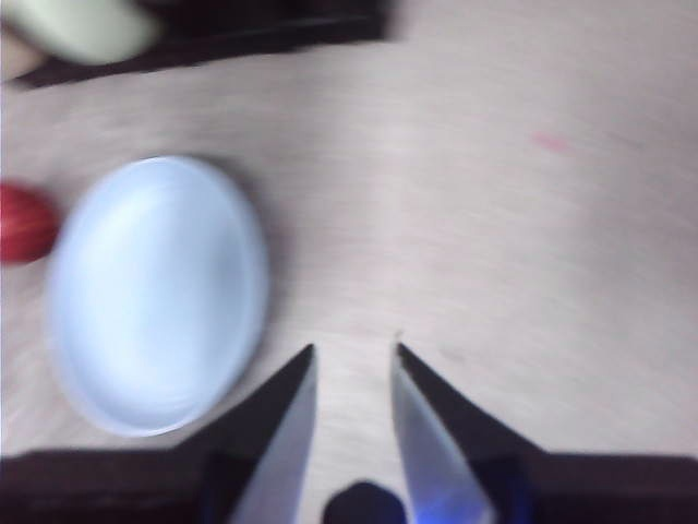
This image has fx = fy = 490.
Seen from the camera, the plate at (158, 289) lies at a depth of 38.1 cm.
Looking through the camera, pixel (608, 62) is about 26.9 cm away.
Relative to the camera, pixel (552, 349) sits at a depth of 26.1 cm.
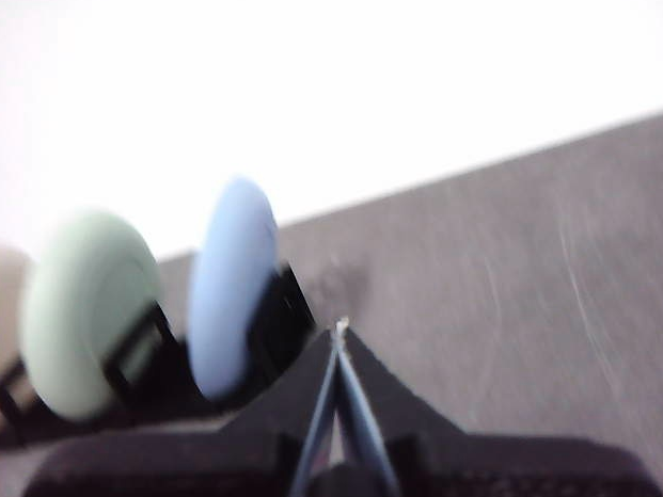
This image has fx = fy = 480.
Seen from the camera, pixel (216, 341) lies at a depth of 36.7 cm.
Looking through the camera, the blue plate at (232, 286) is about 37.2 cm away.
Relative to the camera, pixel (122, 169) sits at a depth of 82.0 cm.
